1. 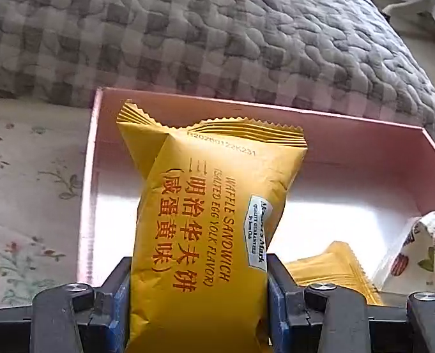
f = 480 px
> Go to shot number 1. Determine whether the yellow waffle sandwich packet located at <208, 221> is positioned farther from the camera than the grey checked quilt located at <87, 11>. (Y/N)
N
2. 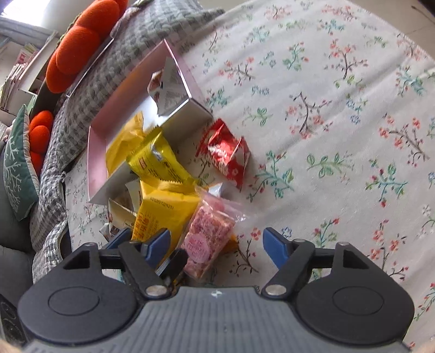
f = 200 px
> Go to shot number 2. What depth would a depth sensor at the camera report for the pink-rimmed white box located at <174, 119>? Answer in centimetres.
22cm
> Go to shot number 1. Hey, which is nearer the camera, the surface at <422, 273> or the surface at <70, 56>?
the surface at <422, 273>
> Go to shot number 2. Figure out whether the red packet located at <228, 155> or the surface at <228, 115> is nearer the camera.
the red packet located at <228, 155>
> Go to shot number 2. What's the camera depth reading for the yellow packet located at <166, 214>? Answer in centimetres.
18cm
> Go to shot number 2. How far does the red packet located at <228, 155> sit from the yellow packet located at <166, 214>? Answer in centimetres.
8cm
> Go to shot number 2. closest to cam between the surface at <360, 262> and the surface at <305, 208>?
the surface at <360, 262>
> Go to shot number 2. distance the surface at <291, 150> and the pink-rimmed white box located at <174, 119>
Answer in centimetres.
13cm
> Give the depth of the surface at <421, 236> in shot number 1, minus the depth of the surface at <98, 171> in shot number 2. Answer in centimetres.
-8cm
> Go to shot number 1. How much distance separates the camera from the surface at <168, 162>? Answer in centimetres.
14cm
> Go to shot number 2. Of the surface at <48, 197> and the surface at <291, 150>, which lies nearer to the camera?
the surface at <291, 150>
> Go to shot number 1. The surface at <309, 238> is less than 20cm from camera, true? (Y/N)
N
